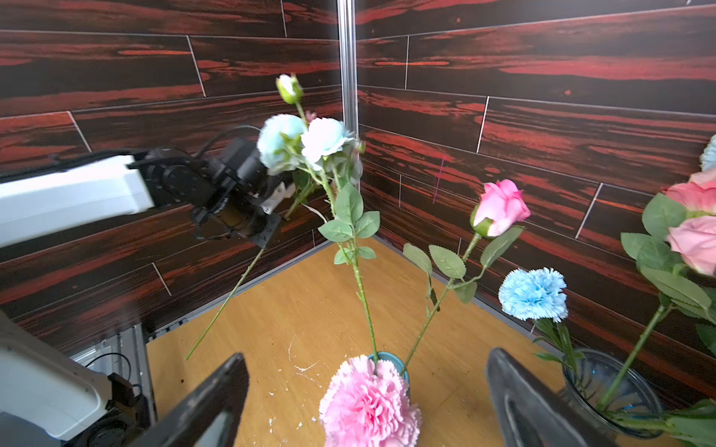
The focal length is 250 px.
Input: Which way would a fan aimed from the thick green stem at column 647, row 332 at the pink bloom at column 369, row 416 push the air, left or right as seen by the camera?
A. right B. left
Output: B.
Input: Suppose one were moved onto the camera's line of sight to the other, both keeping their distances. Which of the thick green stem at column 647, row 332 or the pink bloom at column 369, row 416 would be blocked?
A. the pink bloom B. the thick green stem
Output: B.
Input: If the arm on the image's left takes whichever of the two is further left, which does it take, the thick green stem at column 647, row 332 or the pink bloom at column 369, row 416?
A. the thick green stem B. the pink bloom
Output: B.
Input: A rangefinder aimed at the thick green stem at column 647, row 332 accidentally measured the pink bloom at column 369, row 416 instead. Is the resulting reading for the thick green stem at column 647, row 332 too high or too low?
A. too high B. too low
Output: B.
